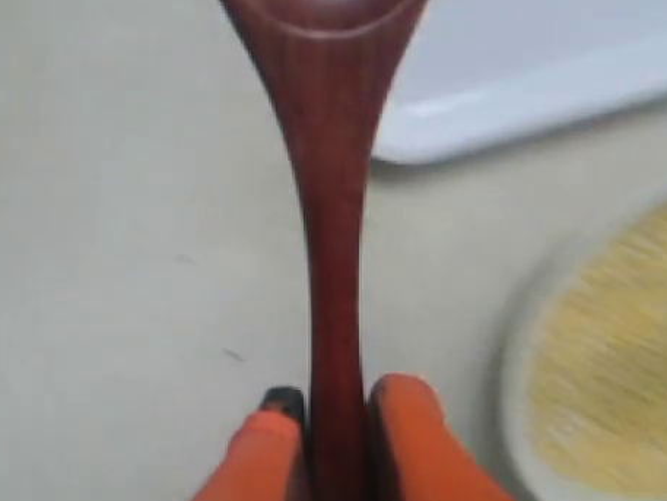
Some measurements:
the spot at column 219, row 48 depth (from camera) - 22.1 centimetres
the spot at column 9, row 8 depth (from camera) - 20.8 centimetres
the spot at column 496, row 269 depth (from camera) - 25.6 centimetres
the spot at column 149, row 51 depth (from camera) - 21.8 centimetres
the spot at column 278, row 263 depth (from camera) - 24.1 centimetres
